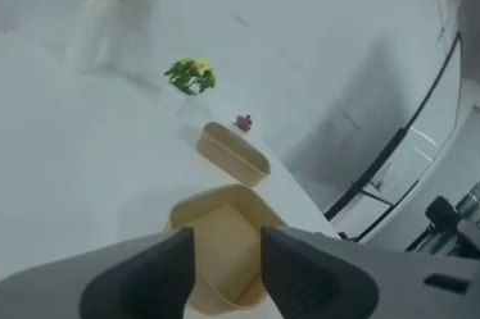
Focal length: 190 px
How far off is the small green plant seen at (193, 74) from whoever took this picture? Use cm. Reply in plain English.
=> The small green plant seen at (193, 74) lies at roughly 42.8 centimetres from the camera.
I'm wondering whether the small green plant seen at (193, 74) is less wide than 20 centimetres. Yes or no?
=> Yes
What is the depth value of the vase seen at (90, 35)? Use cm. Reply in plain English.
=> The distance between the lens and the vase seen at (90, 35) is 33.3 centimetres.
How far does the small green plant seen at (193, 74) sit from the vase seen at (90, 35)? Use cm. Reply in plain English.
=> A straight line from the vase seen at (90, 35) to the small green plant seen at (193, 74) would be 24.7 centimetres long.
